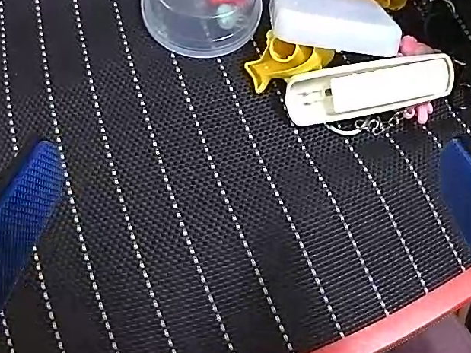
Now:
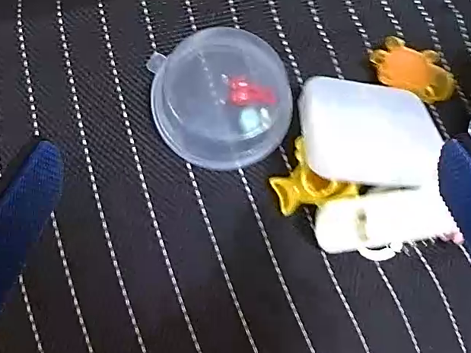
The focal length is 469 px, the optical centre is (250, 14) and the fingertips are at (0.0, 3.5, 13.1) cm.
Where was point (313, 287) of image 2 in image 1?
[288, 162]
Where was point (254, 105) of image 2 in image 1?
[229, 3]
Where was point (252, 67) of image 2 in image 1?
out of view
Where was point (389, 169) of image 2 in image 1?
[349, 44]
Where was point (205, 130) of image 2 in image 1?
[186, 15]
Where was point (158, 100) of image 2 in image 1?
[147, 1]
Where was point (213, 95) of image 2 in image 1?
out of view
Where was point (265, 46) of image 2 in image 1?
out of view
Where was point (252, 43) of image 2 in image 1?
out of view
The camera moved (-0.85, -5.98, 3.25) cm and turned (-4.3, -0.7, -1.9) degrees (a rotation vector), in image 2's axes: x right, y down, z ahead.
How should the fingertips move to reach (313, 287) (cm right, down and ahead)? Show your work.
Same point in image 1: (288, 162)
Lens distortion: too large to triangulate
Estimated depth ≈ 16.1 cm
Right of the camera ≈ 2.5 cm
Down from the camera ≈ 10.7 cm
From the fingertips = (right, down, depth) − fingertips = (2.5, 10.7, 16.1) − (0.0, 3.5, 13.1) = (2.5, 7.2, 3.0) cm
Between the fingers? no
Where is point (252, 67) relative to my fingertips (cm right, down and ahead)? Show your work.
Same point in image 1: out of view, so can't triangulate
Estimated depth ≈ 18.7 cm
Right of the camera = (x − centre x) × depth / focal length = (252 − 250) × 18.7 / 469 = 0.1 cm
Down from the camera = (y − centre y) × depth / focal length = (67 − 14) × 18.7 / 469 = 2.1 cm
From the fingertips = (right, down, depth) − fingertips = (0.1, 2.1, 18.7) − (0.0, 3.5, 13.1) = (0.1, -1.4, 5.6) cm
Between the fingers? no
